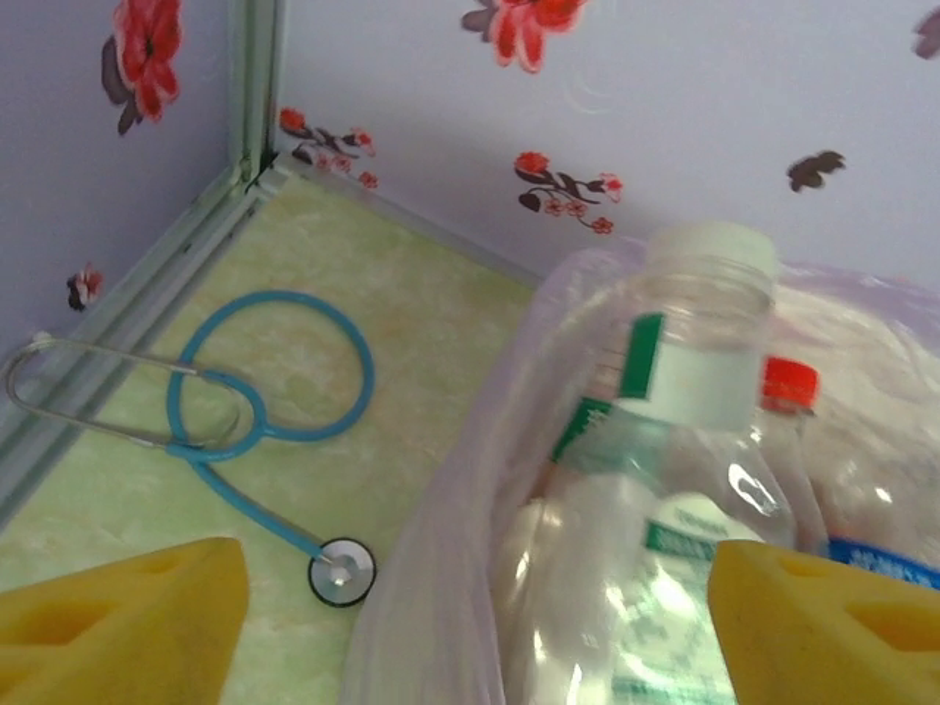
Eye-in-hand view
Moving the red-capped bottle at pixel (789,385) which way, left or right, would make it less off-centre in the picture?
left

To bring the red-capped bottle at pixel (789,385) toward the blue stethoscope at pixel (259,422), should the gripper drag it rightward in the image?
no

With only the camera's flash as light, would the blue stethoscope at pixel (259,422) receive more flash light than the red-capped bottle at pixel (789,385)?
no

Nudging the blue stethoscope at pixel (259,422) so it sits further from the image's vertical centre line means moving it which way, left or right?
left

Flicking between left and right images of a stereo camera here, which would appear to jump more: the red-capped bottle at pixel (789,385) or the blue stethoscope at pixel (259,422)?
the red-capped bottle

